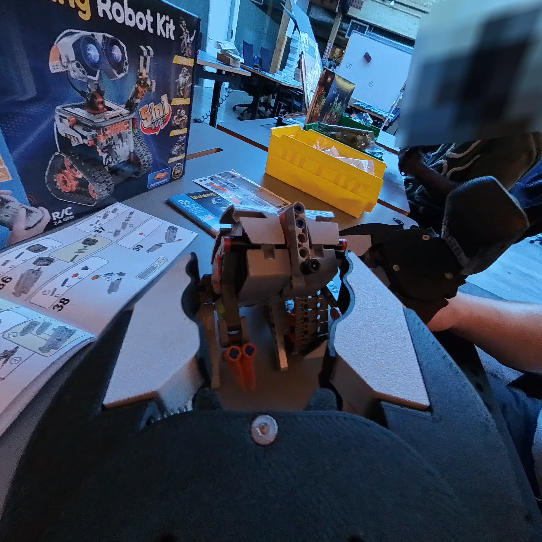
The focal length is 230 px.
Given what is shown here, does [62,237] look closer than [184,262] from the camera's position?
No

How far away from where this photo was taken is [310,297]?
0.211m

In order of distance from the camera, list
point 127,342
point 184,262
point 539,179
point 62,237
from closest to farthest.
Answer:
1. point 127,342
2. point 184,262
3. point 62,237
4. point 539,179

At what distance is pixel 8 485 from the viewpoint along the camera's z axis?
12.6 cm

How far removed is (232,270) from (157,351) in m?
0.060

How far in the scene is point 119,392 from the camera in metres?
0.061

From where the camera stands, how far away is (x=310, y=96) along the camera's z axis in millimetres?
1144

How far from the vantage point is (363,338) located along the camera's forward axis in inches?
2.96

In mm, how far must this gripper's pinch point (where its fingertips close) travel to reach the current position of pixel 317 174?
451

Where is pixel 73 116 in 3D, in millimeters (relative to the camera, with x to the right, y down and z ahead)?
(-193, -152, 223)

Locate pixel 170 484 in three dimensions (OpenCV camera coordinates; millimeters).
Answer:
(-19, 40, 43)

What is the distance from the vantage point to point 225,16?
492.4cm

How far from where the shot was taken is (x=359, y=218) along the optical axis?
567mm

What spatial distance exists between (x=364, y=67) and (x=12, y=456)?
419.8 centimetres

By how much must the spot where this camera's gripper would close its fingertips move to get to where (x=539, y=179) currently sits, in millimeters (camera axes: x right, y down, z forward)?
(1136, -375, 810)

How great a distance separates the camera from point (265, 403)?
0.197m

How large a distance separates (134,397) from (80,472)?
0.016 m

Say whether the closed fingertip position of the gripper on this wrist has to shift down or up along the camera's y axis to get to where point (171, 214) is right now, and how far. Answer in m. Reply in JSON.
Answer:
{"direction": "up", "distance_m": 0.073}

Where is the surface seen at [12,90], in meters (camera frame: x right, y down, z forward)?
(-0.201, -0.141, 0.177)

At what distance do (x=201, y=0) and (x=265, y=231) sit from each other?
6.687 metres

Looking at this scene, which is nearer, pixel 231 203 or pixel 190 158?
pixel 231 203

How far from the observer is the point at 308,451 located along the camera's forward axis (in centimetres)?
4.7

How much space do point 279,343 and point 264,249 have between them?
0.431 feet

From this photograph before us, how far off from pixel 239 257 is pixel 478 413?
0.103m

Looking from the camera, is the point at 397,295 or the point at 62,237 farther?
the point at 62,237

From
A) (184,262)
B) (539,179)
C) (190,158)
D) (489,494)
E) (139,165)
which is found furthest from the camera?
(539,179)

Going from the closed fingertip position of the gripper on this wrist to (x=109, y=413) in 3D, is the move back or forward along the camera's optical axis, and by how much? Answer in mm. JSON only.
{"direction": "back", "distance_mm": 96}
